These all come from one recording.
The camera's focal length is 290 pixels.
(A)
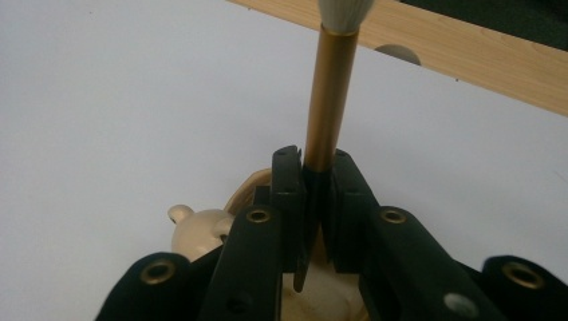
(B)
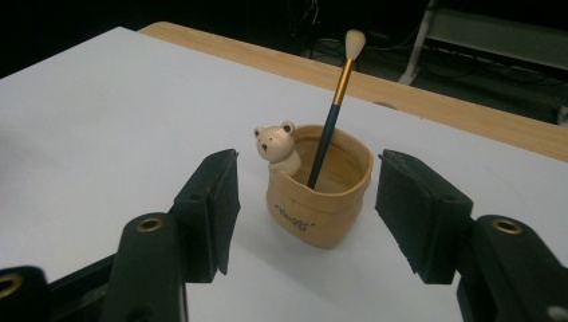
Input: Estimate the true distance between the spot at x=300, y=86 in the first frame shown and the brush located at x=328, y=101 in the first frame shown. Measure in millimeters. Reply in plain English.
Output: Straight-line distance, the spot at x=300, y=86 in the first frame shown to the brush located at x=328, y=101 in the first frame shown: 173 mm.
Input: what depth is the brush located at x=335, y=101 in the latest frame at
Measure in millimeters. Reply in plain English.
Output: Measured from the camera, the brush located at x=335, y=101 in the latest frame is 224 mm away.
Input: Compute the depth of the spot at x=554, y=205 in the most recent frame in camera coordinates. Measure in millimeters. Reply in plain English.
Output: Seen from the camera, the spot at x=554, y=205 in the most recent frame lies at a depth of 268 mm.
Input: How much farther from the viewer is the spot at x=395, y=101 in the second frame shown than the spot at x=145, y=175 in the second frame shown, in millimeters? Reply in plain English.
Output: The depth gap between the spot at x=145, y=175 in the second frame shown and the farther spot at x=395, y=101 in the second frame shown is 108 mm.
